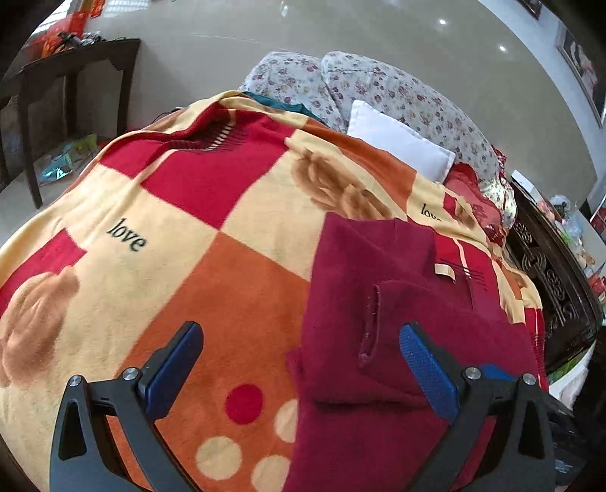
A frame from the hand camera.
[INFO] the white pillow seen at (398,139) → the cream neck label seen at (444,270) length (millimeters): 521
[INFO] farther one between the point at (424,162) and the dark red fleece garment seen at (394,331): point at (424,162)
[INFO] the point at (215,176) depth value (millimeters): 227
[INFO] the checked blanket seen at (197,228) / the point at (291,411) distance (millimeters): 175
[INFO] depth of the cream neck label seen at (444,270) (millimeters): 296
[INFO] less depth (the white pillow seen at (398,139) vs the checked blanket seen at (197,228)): checked blanket
